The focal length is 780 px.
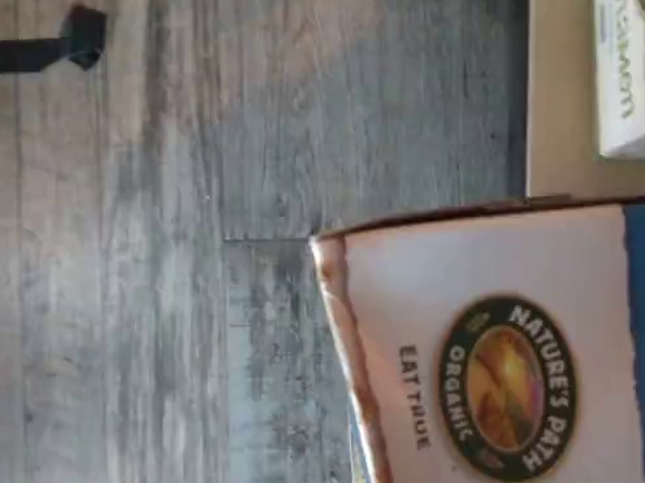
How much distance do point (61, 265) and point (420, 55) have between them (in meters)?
0.234

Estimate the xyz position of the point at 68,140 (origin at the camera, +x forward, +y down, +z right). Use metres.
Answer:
(0.459, -0.056, -0.143)

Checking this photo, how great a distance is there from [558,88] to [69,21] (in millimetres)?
277

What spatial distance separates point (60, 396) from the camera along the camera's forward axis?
0.453m

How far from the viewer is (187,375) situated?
0.444 meters

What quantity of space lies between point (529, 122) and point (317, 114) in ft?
0.433

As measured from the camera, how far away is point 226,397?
441mm

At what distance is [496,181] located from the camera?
1.414 ft

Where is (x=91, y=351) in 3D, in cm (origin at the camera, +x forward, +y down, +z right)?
(45.2, 6.3, -13.1)

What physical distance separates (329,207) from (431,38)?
4.27 inches

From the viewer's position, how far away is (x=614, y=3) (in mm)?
308

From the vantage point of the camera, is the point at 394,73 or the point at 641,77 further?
the point at 394,73

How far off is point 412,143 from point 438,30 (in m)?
0.063

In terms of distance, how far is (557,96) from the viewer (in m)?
0.350

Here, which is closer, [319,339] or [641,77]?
[641,77]

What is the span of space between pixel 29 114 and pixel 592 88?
0.308 meters

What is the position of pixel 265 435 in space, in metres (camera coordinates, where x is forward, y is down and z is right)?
(0.438, 0.109, -0.032)

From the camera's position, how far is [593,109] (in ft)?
1.137

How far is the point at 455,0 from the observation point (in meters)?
0.437

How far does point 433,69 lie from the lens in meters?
0.437
